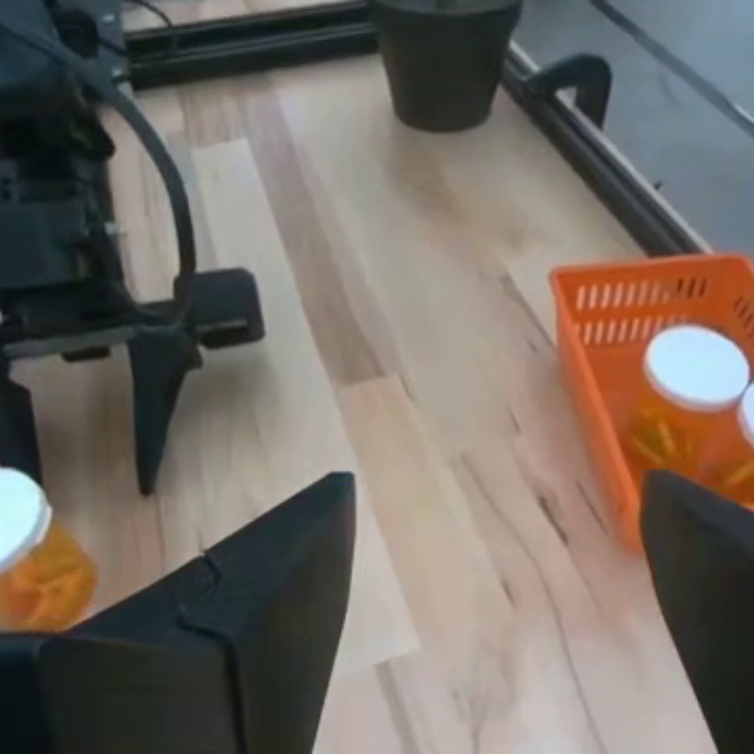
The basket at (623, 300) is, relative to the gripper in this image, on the right.
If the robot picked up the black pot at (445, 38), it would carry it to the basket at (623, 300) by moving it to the right in the frame.
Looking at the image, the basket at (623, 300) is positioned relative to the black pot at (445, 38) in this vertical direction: down.
